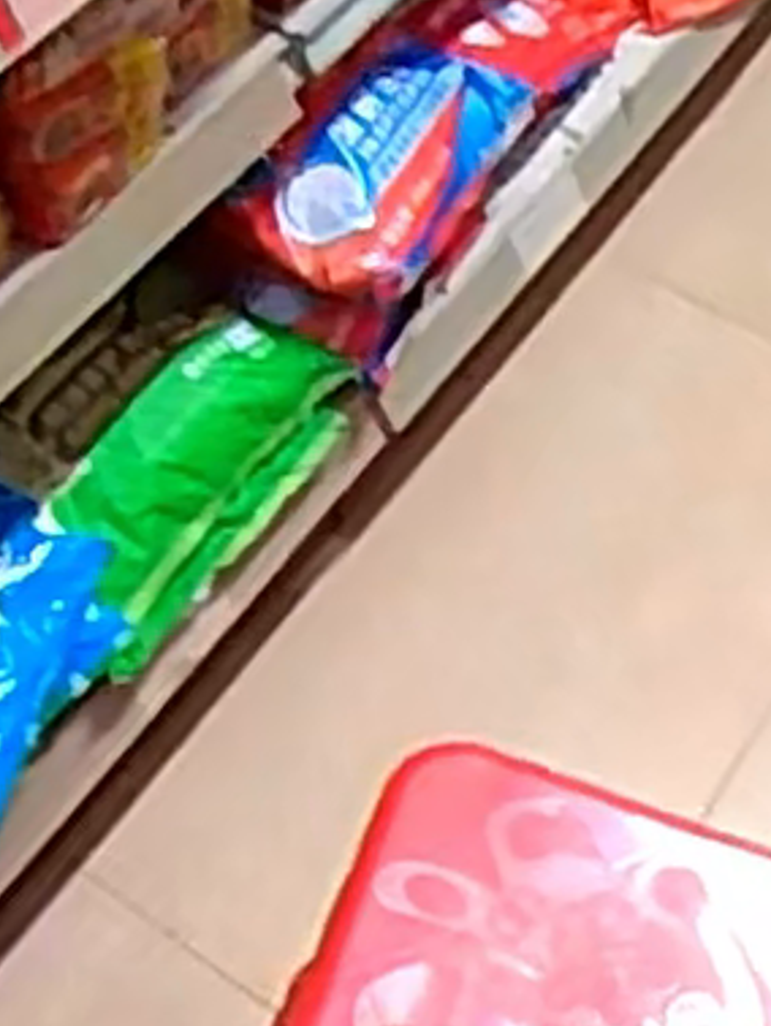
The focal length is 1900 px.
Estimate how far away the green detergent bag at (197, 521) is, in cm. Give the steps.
Edge pixels: (354, 373), (102, 666)
True size ~ 28.1 cm
Apparent size = sqrt((354 - 102)**2 + (666 - 373)**2) = 386 px
Distance = focal length * true size / apparent size = 1900 * 28.1 / 386 = 138.3 cm
